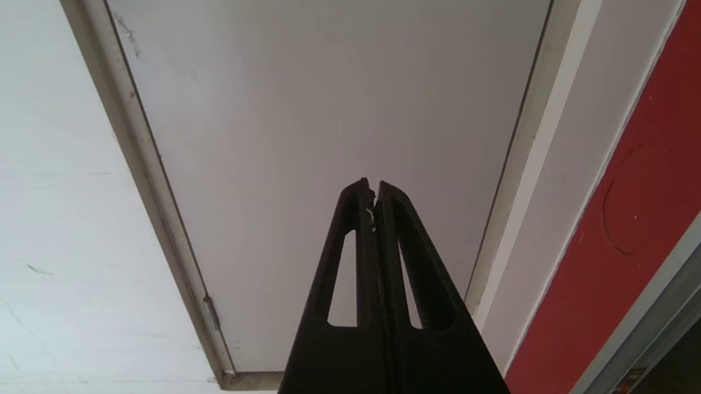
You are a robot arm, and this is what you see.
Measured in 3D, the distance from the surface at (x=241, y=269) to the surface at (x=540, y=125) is 54 cm.
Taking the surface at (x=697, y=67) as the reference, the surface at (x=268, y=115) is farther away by 12 cm.
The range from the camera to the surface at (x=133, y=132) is 59 cm.
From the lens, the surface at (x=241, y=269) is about 78 cm away.
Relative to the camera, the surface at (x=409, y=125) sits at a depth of 61 cm.
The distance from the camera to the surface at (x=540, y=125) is 61 cm.
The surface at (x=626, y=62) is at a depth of 53 cm.
